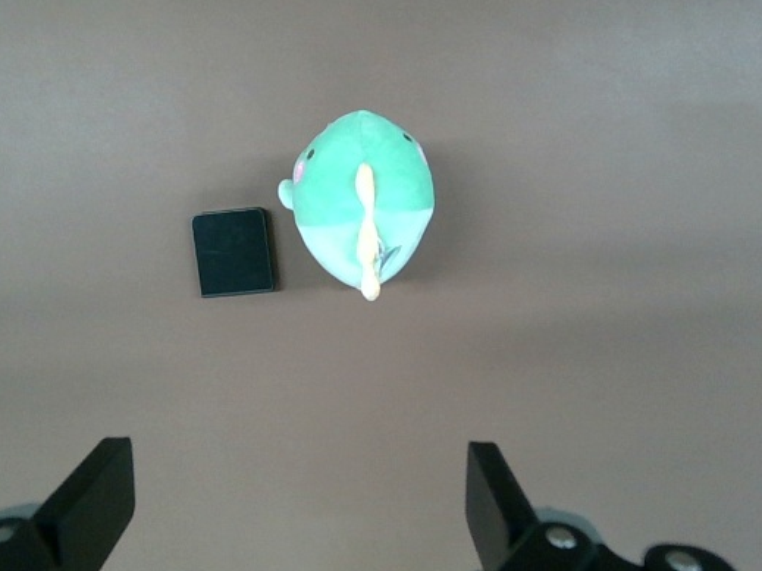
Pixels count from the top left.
With respect to the gripper tips, the lateral displacement of the green plush dinosaur is 2 centimetres to the right.
Along where the gripper points, the separation between its tips and the green plush dinosaur is 22 centimetres.
